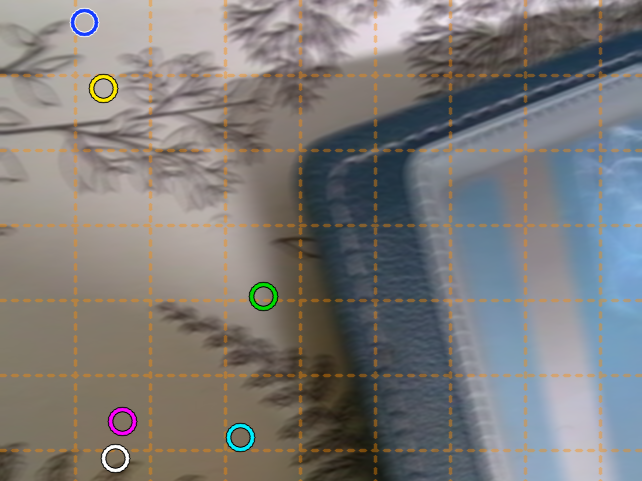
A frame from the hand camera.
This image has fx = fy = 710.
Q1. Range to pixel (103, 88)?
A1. 7.9cm

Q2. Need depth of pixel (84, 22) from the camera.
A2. 7.8cm

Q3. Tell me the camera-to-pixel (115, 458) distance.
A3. 8.1cm

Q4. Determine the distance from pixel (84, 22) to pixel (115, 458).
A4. 4.9cm

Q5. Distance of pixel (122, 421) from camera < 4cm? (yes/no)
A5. no

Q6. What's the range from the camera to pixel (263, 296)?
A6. 8.8cm

